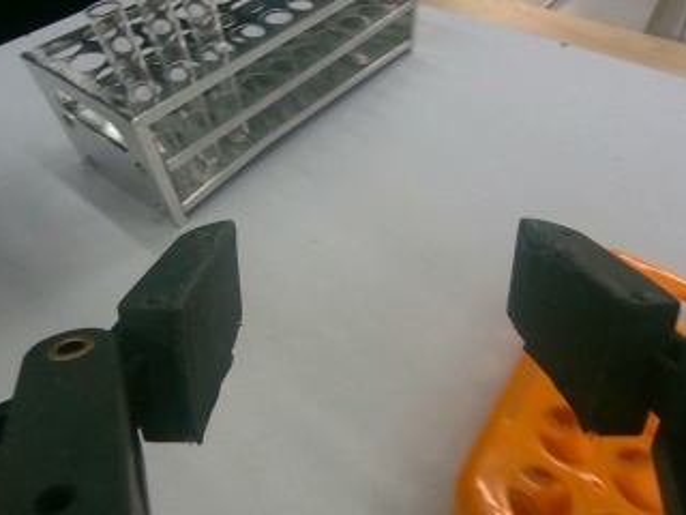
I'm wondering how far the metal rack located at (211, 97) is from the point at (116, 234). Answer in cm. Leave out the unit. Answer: 9
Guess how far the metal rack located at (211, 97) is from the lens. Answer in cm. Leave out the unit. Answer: 25
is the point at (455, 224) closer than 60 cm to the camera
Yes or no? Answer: yes
